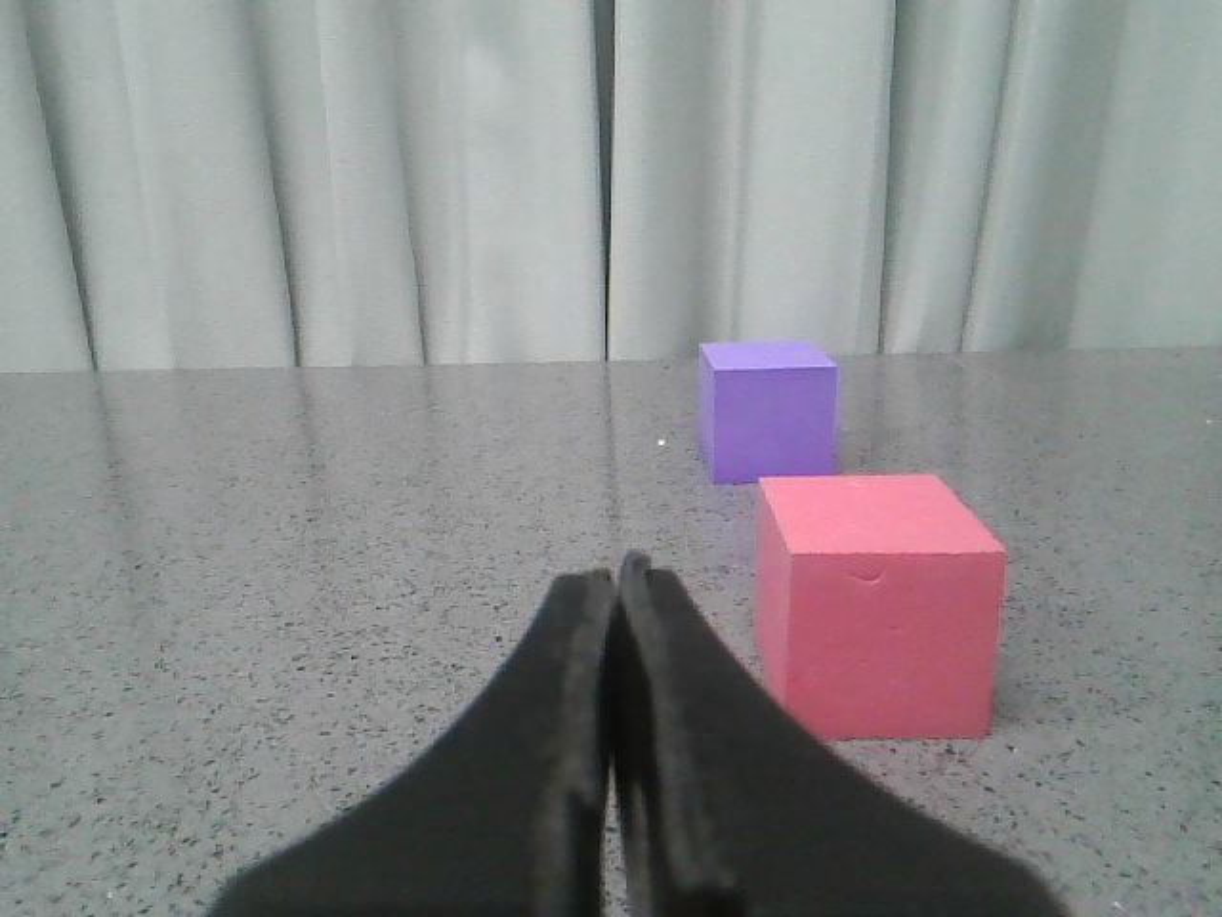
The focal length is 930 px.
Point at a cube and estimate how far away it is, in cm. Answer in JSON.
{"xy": [881, 574], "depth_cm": 26.0}
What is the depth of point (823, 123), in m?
0.677
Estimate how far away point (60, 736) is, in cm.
28.7
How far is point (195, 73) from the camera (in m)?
0.658
